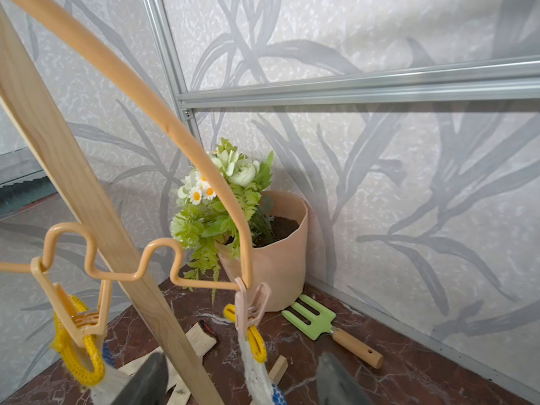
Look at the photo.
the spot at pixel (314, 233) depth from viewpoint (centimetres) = 58.1
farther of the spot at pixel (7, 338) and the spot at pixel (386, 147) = spot at pixel (7, 338)
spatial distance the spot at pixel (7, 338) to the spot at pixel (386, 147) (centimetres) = 81.3
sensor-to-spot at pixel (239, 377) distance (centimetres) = 44.5
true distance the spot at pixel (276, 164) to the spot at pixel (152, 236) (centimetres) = 39.7
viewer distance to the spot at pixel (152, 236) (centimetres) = 69.0
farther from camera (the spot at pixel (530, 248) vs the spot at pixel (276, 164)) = spot at pixel (276, 164)
